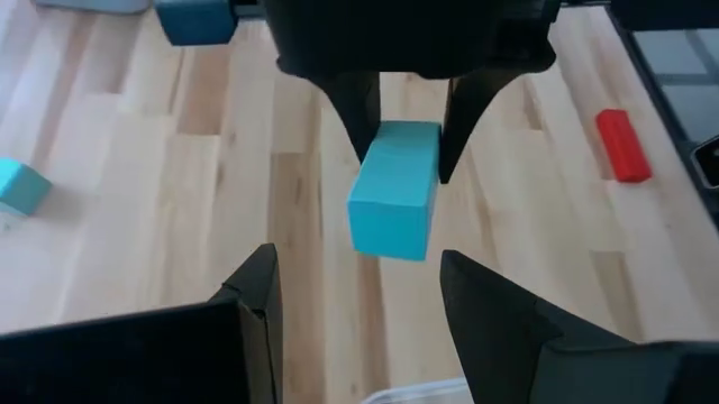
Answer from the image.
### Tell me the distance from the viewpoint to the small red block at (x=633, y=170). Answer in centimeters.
33.3

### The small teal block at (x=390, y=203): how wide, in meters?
0.033

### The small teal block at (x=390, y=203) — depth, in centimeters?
13.7

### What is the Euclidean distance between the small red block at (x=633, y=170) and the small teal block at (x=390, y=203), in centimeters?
31.2

